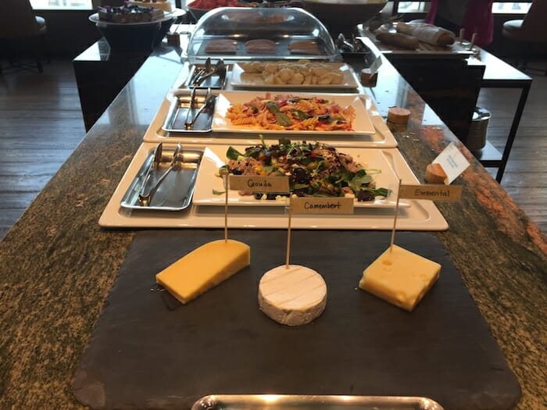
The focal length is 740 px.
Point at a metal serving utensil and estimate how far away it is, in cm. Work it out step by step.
Pixel: (150, 194)
Edge pixels: (141, 205), (181, 145)
Size in pixels = √((181 − 141)² + (205 − 145)²) = 72 px
Actual size ≈ 12.1 cm
Distance = focal length × actual size / size in pixels = 740 × 12.1 / 72 = 124.4 cm
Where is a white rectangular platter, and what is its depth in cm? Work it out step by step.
Pixel: (272, 213)
Edge pixels: (105, 208), (438, 211)
Size in pixels = √((438 − 105)² + (211 − 208)²) = 333 px
Actual size ≈ 54.3 cm
Distance = focal length × actual size / size in pixels = 740 × 54.3 / 333 = 120.7 cm
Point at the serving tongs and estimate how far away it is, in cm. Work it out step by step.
Pixel: (154, 165)
Edge pixels: (140, 205), (179, 143)
Size in pixels = √((179 − 140)² + (205 − 143)²) = 73 px
Actual size ≈ 12.4 cm
Distance = focal length × actual size / size in pixels = 740 × 12.4 / 73 = 125.7 cm
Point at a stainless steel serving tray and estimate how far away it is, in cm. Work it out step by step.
Pixel: (169, 186)
Edge pixels: (126, 208), (202, 154)
Size in pixels = √((202 − 126)² + (208 − 154)²) = 93 px
Actual size ≈ 16.3 cm
Distance = focal length × actual size / size in pixels = 740 × 16.3 / 93 = 129.7 cm
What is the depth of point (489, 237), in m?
1.193
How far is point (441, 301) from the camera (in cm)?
105.4
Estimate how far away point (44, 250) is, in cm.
113.9
